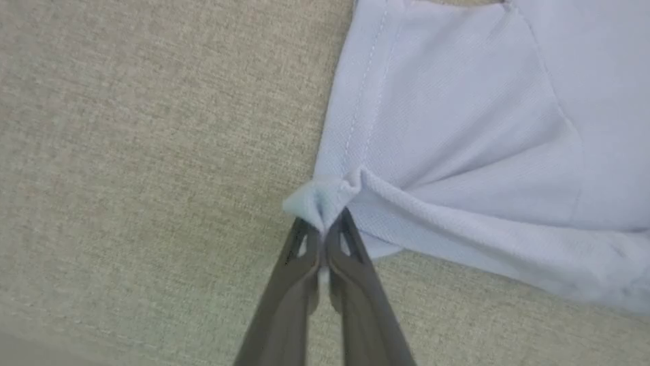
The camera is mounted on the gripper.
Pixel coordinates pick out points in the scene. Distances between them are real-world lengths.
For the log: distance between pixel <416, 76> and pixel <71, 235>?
Taking depth into account, pixel <416, 76> and pixel <71, 235> are 5.5 inches apart.
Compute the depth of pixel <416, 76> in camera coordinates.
The z-distance from the camera to pixel <416, 76> is 5.1 inches.
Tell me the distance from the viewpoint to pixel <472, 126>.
From the viewpoint of this photo, pixel <472, 126> is 5.2 inches away.
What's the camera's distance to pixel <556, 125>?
From where the picture was taken, pixel <556, 125> is about 5.4 inches away.
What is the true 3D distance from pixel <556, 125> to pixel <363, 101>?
The vector from pixel <556, 125> to pixel <363, 101> has a length of 3.2 inches.
